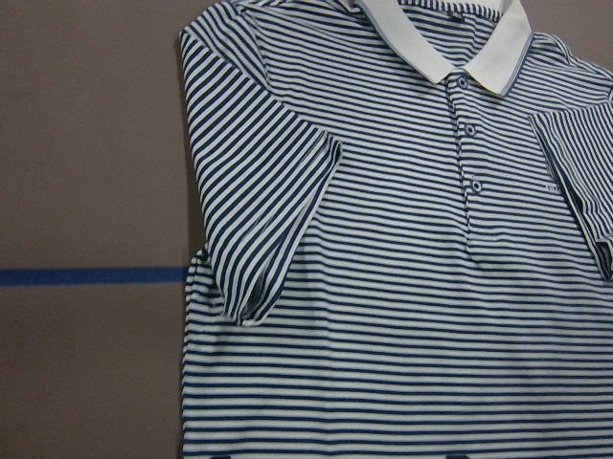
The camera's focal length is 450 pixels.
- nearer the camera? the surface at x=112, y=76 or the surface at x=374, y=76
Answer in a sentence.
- In the depth comparison of the surface at x=112, y=76 and the surface at x=374, y=76, the closer one is the surface at x=112, y=76.
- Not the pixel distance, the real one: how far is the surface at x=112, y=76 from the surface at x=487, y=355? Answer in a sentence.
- In the real scene, the surface at x=112, y=76 and the surface at x=487, y=355 are separated by 13.0 inches, point to point.
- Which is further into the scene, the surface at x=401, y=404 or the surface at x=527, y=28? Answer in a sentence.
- Seen from the camera, of the surface at x=401, y=404 and the surface at x=527, y=28 the further one is the surface at x=527, y=28.
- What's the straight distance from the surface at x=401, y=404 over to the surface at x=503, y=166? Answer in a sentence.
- The segment joining the surface at x=401, y=404 and the surface at x=503, y=166 has a length of 8.6 inches.
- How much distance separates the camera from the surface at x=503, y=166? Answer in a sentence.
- Looking through the camera, the surface at x=503, y=166 is about 15.1 inches away.
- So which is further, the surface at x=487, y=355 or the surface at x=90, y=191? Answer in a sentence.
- For the surface at x=487, y=355 versus the surface at x=90, y=191, the deeper object is the surface at x=487, y=355.
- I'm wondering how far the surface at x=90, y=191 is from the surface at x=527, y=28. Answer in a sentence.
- The distance of the surface at x=527, y=28 from the surface at x=90, y=191 is about 16.7 inches.
